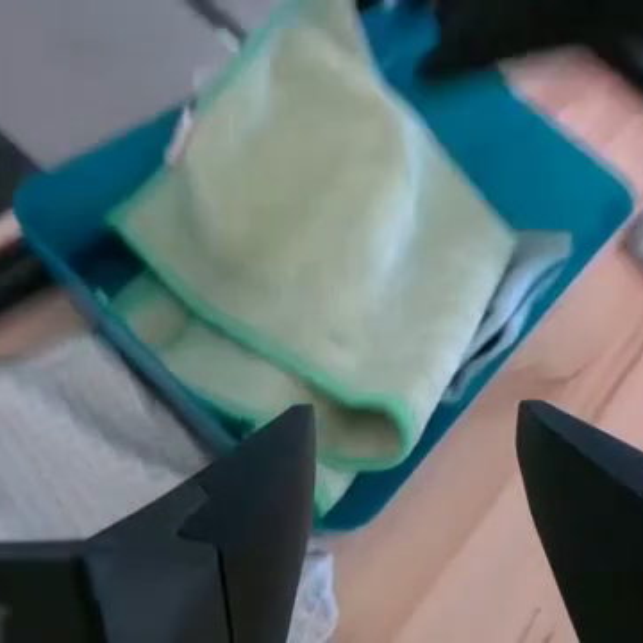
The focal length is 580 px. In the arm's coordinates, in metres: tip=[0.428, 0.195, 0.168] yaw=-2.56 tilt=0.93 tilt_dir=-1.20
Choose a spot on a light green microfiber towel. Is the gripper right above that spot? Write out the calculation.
Light green microfiber towel: pixel (304, 252)
Where the gripper would land: (281, 569)
Gap right in the image ≈ -0.009 m (measured in the arm's xy plane; from this camera angle, the point appears right of the landing spot)
Gap up in the image ≈ 0.116 m
Image right, in the arm's axes = (cos(yaw), sin(yaw)) = (cos(-2.56), sin(-2.56)) = (-0.836, -0.549)
Image up, in the arm's axes = (-sin(yaw), cos(yaw)) = (0.549, -0.836)
Move = gap right · image right + gap up · image up = -0.009 · (-0.836, -0.549) + 0.116 · (0.549, -0.836) = (0.071, -0.092) m
Goal = tip + move = (0.428, 0.195) + (0.071, -0.092) = (0.499, 0.103) m
Length of the move = √(0.071² + (-0.092)²) = 0.116 m
Lined up (within 0.02 m)? 0.116 ≥ 0.02, so no
